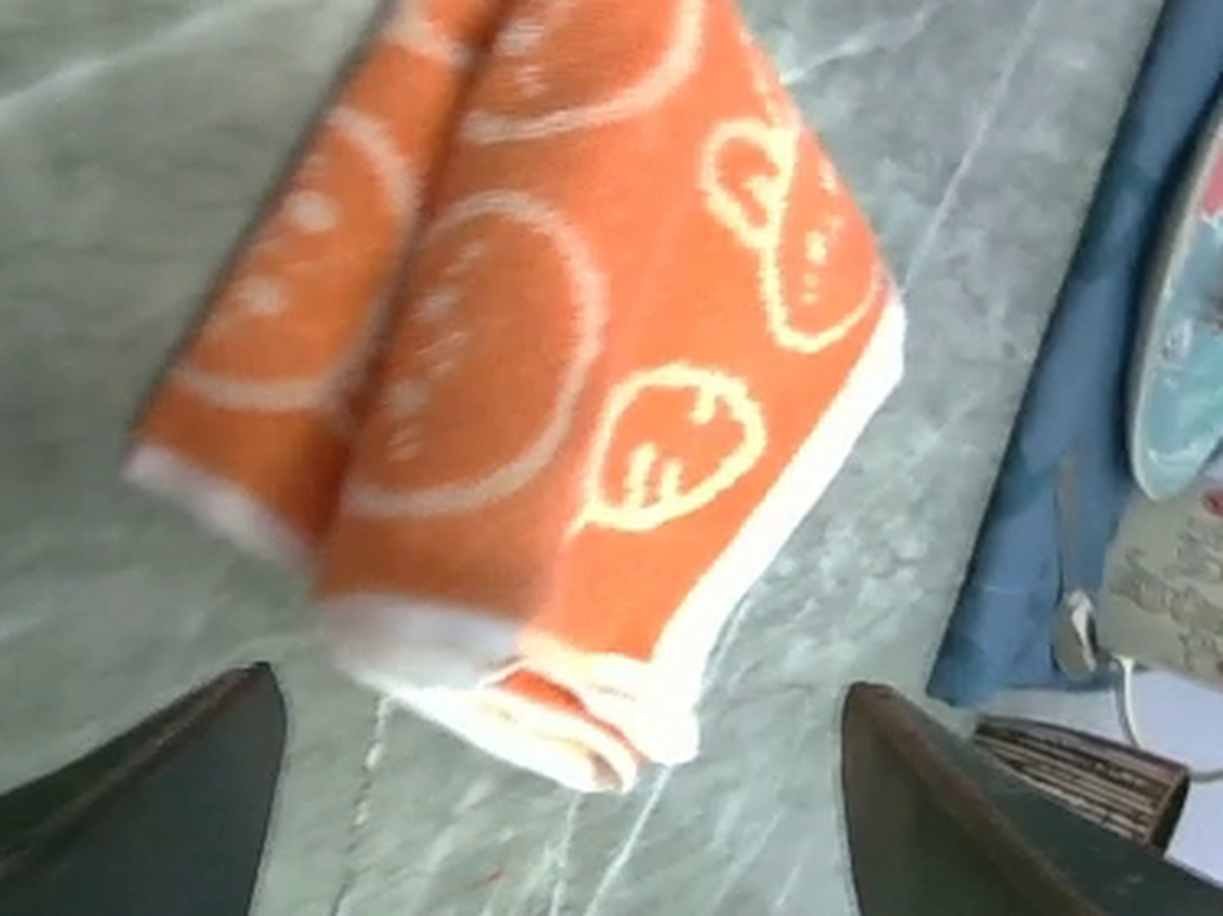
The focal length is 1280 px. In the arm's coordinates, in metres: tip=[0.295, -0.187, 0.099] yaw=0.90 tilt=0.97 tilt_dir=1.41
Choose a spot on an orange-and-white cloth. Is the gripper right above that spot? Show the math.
Orange-and-white cloth: pixel (549, 343)
Spot straight below the gripper: (130, 502)
Gap right in the image ≈ 0.037 m
Gap up in the image ≈ 0.027 m
Image right, in the arm's axes = (cos(yaw), sin(yaw)) = (cos(0.90), sin(0.90)) = (0.622, 0.783)
Image up, in the arm's axes = (-sin(yaw), cos(yaw)) = (-0.783, 0.622)
Move = gap right × image right + gap up × image up = 0.037 × (0.622, 0.783) + 0.027 × (-0.783, 0.622) = (0.002, 0.046) m
Goal = tip + move = (0.295, -0.187) + (0.002, 0.046) = (0.297, -0.141) m
Length of the move = √(0.002² + 0.046²) = 0.046 m
Lined up (within 0.02 m)? 0.046 ≥ 0.02, so no
